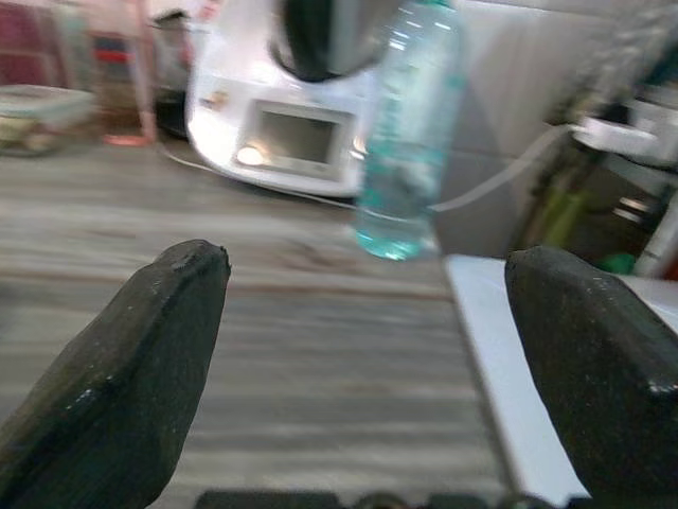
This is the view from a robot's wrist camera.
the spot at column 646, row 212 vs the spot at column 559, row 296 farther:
spot at column 646, row 212
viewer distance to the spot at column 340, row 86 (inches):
20
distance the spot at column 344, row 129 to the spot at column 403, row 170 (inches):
6
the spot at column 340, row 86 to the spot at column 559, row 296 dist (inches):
19
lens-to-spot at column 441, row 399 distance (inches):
10
